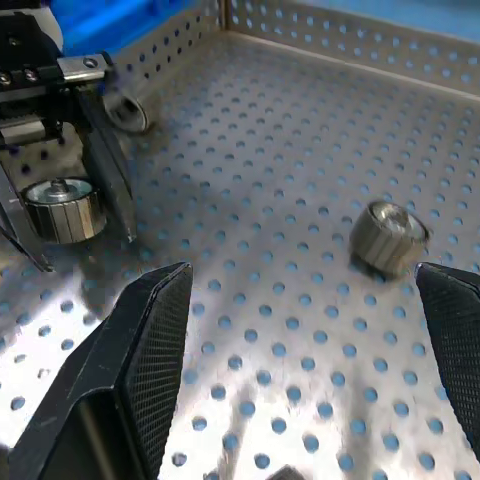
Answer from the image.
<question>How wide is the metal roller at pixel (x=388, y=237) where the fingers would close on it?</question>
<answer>About 0.040 m</answer>
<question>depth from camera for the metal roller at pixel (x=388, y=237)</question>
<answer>About 0.215 m</answer>
